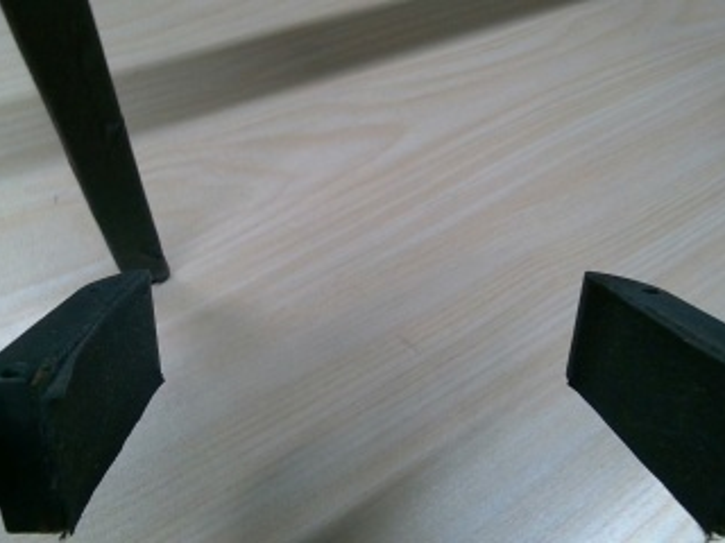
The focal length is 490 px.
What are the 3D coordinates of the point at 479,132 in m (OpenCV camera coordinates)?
(0.045, -0.055, 0.197)

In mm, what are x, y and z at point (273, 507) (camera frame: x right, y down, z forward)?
(-20, 54, 109)

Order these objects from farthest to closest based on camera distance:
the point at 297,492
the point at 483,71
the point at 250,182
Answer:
1. the point at 483,71
2. the point at 250,182
3. the point at 297,492

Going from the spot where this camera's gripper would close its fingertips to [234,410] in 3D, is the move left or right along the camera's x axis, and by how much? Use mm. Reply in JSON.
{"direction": "left", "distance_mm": 32}

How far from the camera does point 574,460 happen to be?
0.430 ft

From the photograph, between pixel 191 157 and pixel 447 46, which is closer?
pixel 191 157

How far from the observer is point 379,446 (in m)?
0.122

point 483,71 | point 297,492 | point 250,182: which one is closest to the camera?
point 297,492

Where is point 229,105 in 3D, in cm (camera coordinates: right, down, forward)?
(-5.0, -6.3, 18.1)

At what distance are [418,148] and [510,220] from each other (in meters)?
0.043

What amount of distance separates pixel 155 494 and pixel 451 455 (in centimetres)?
7.1

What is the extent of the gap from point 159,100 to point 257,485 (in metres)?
0.139

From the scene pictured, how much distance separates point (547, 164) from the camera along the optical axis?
0.639ft

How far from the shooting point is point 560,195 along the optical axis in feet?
0.609

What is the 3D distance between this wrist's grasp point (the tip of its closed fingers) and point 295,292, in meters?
0.033

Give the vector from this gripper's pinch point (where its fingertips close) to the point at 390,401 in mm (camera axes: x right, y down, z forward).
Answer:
(7, 26, 15)

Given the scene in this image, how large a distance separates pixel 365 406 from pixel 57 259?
3.71 inches

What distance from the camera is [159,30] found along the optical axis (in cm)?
20.3

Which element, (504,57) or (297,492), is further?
(504,57)

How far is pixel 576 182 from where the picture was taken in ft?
0.629

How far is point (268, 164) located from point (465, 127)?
81 mm

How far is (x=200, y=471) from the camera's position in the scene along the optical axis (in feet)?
0.363

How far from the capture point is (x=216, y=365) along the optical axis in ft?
0.409

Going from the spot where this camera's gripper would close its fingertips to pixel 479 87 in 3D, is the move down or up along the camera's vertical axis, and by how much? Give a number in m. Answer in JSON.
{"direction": "up", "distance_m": 0.087}

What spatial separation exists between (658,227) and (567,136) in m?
0.050

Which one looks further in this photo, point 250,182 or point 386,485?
point 250,182

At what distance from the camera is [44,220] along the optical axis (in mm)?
137
